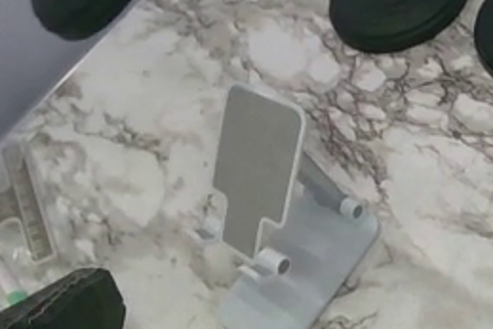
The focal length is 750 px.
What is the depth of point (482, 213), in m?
0.457
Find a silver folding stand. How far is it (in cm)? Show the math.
Position in the image: (303, 259)
Opposite edges: (213, 182), (345, 279)
Size in pixels = √((345 - 213)² + (279 - 182)²) = 164 px
Actual size ≈ 10.1 cm
Distance = focal length · actual size / size in pixels = 750 · 10.1 / 164 = 46.2 cm
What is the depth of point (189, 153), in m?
0.578
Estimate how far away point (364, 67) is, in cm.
56.0
